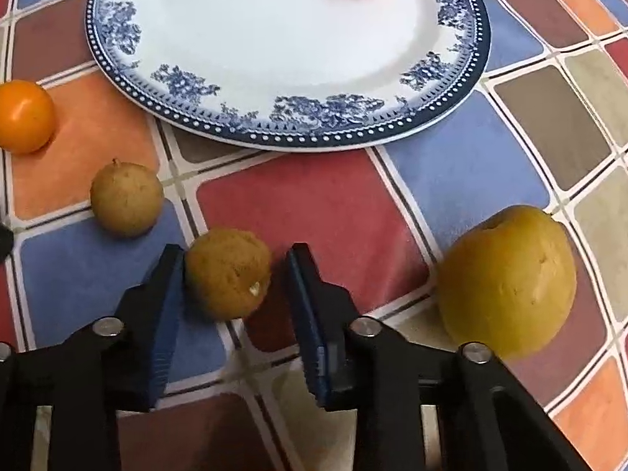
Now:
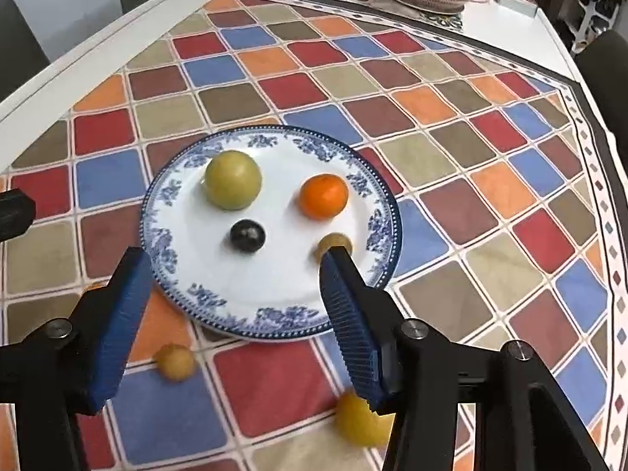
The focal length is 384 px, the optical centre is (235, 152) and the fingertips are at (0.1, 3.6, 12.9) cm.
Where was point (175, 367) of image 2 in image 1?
[130, 211]
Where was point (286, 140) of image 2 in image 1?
out of view
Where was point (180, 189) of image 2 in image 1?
out of view
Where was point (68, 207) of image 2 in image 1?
[5, 11]
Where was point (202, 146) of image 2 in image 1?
out of view
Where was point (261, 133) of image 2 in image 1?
out of view
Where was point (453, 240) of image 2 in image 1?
[546, 40]
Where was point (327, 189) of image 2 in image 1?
out of view
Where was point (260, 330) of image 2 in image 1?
[283, 130]
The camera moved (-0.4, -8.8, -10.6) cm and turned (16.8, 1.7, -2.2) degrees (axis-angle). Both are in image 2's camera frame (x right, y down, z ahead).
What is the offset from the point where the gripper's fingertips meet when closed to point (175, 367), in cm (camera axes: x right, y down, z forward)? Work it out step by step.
Same point in image 1: (130, 211)
Lens distortion: noticeable, but triangulation still works here
Without the rotation = (130, 211) rotated by (-16.8, -1.7, 2.2) degrees = (102, 332)
Parallax in x = 102 - 175 = -73 px
Pixels from centre = 102 - 235 = -133 px
Depth = (focal length * move right - pixels from centre * move ahead) / parallax = (384 * (-0.4) - (-133) * (-10.6)) / (-73) = (-153.6 - 1409.8) / (-73) = -1563.4 / (-73) = 21.4 cm
Right of the camera ≈ -3.8 cm
Down from the camera ≈ 13.6 cm
Offset = (right, down, depth) - fingertips = (-3.8, 13.6, 21.4) - (0.1, 3.6, 12.9) = (-3.9, 10.0, 8.5) cm
Would closing now pinch that exact spot? no
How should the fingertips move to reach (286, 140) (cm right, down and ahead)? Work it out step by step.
Same point in image 1: out of view, so can't triangulate
Estimated depth ≈ 38.1 cm
Right of the camera = (x - centre x) * depth / focal length = (286 - 235) * 38.1 / 384 = 5.1 cm
Down from the camera = (y - centre y) * depth / focal length = (140 - 152) * 38.1 / 384 = -1.2 cm
Offset = (right, down, depth) - fingertips = (5.1, -1.2, 38.1) - (0.1, 3.6, 12.9) = (5.0, -4.8, 25.2) cm
Would closing now pinch that exact spot? no
